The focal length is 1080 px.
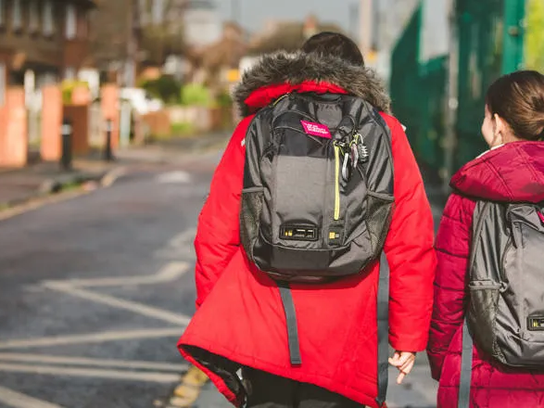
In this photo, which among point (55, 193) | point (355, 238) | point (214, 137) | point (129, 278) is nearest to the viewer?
point (355, 238)

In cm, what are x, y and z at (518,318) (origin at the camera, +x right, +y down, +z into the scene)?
(70, 32, 303)

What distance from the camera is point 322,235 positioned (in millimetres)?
3024

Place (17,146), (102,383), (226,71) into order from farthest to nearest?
(226,71), (17,146), (102,383)

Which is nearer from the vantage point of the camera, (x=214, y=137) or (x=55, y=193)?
(x=55, y=193)

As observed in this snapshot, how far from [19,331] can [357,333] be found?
4498 mm

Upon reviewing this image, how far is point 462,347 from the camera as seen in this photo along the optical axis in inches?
127

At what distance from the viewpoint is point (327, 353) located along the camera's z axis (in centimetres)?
322

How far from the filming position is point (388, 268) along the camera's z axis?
10.7 feet

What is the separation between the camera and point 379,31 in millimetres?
57166

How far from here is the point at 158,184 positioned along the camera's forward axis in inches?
767

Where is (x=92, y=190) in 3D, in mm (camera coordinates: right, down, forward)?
(-3035, -227, 18366)

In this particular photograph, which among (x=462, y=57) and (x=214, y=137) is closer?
(x=462, y=57)

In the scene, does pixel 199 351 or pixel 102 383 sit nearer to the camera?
pixel 199 351

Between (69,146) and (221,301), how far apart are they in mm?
18565

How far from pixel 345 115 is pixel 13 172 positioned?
18.1 metres

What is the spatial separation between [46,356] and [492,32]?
496 cm

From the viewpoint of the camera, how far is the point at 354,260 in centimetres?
307

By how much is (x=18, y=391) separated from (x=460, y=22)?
8.03 m

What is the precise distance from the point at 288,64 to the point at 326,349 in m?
0.87

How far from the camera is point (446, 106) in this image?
12.7 metres

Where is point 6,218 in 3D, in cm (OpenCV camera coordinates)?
(-341, 18, 1401)

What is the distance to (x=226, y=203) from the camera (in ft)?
10.8
